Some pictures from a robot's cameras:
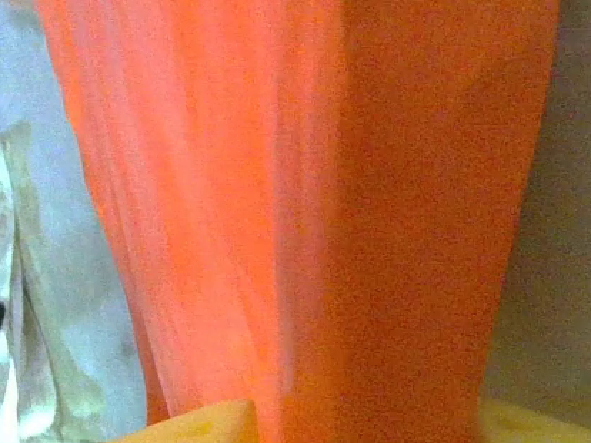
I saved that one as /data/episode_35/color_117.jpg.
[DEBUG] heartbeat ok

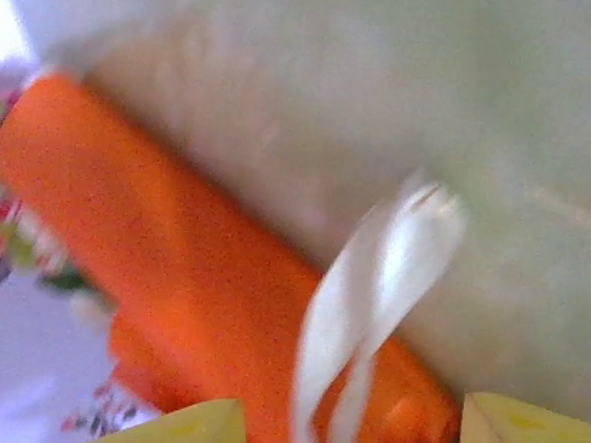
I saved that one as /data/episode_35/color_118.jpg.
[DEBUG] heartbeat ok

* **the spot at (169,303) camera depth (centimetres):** 22.8
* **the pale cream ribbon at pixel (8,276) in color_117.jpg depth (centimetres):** 40.6
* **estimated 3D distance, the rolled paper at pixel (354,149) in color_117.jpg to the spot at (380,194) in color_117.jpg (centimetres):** 0.7
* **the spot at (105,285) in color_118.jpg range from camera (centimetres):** 24.6
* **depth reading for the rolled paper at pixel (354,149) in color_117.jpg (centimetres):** 7.2
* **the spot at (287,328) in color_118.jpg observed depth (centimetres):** 21.0
